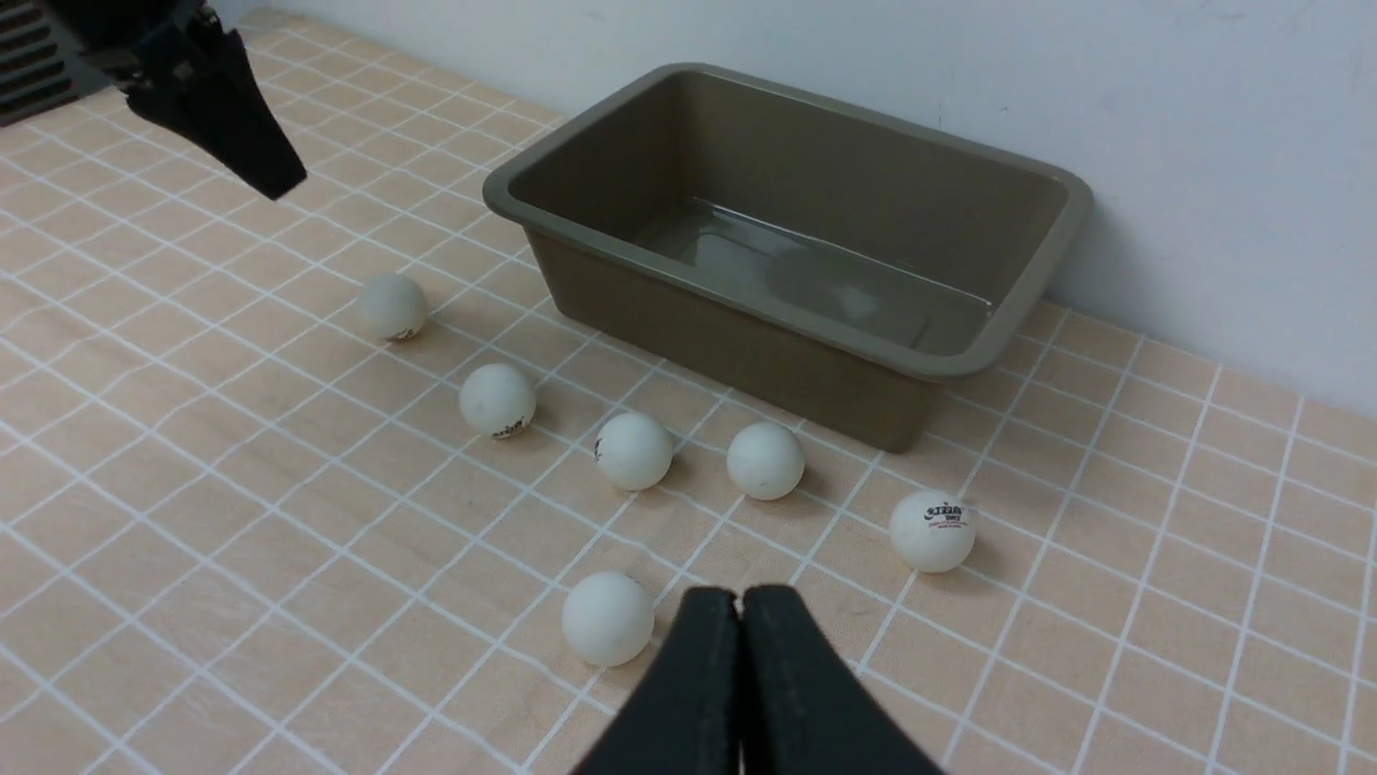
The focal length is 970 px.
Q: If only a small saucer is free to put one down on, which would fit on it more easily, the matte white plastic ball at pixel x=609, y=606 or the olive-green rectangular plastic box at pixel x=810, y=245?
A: The matte white plastic ball
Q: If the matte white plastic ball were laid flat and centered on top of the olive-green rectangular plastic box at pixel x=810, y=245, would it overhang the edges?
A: No
